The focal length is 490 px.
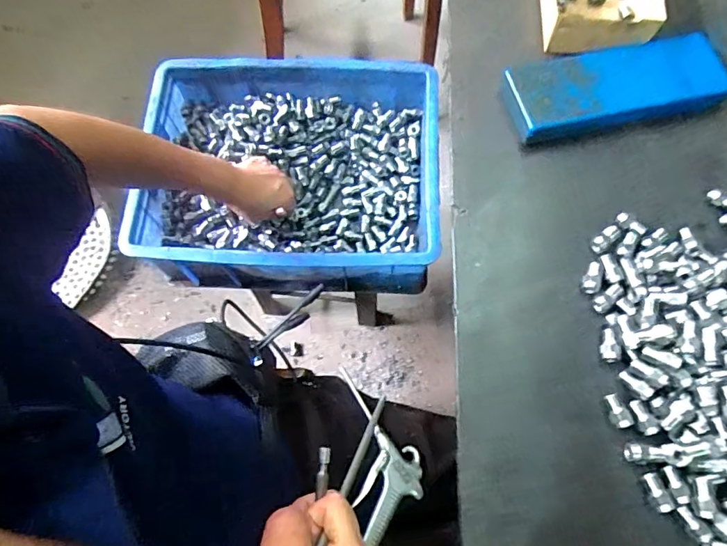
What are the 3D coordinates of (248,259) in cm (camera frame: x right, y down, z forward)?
(-14.0, -1.6, 58.7)

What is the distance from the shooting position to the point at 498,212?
511 mm

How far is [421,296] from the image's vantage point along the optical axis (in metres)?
1.098

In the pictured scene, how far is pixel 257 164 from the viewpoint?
0.608 meters

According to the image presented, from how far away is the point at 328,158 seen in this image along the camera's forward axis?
2.445 feet

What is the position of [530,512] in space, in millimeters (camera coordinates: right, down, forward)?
(139, 200, 405)

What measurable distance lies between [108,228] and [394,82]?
2.606ft

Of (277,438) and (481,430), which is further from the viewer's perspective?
(277,438)

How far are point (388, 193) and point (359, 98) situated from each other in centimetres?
15.0

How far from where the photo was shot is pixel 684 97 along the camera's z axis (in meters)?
0.538

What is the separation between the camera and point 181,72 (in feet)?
2.257

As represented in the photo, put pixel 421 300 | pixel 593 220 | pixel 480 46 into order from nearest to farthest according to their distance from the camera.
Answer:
pixel 593 220 → pixel 480 46 → pixel 421 300

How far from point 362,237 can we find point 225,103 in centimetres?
28.5

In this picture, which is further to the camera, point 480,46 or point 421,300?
point 421,300

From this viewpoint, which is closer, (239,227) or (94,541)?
(94,541)

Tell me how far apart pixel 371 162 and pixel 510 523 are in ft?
1.726

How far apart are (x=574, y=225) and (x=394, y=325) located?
617mm

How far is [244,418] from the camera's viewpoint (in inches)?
20.71

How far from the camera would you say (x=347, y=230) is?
0.735m

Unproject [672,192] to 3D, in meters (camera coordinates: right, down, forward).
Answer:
(0.341, -0.089, 0.537)

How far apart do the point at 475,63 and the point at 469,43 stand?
3.8 centimetres

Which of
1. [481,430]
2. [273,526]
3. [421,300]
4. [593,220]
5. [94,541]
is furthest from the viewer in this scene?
[421,300]

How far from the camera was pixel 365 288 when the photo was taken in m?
0.709
